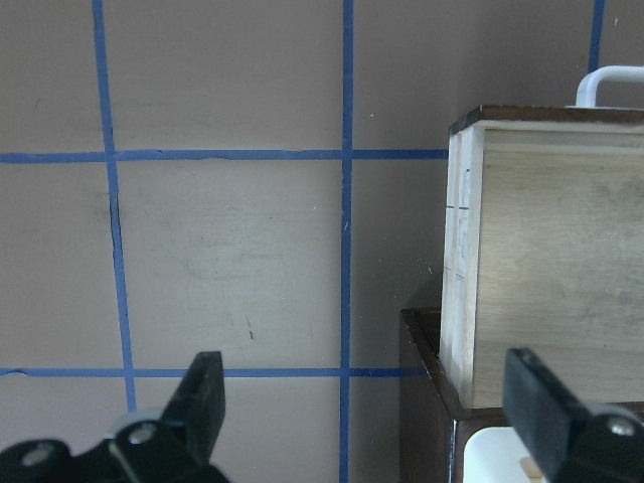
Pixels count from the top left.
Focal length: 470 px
Operator: Would the gripper have to move left or right to meet the white handle? Tell me briefly.
Robot: Right, that's it.
Operator: How far ahead, along the approach direction, is the white handle from the gripper fingers? Roughly is fine. Tell me briefly.
Robot: Looks like 196 mm.
Operator: From the hand camera, give the white handle's vertical offset from the gripper centerline. Roughly is fine. Tell me briefly.
Robot: 117 mm up in the wrist view.
